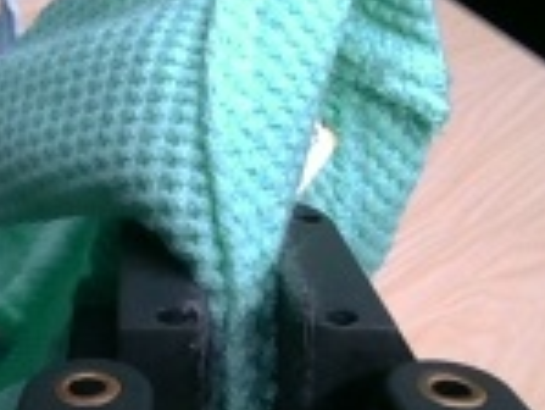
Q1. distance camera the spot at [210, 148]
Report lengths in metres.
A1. 0.087 m.

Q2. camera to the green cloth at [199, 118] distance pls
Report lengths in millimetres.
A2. 88 mm.

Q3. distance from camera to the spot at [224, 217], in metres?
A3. 0.088 m.

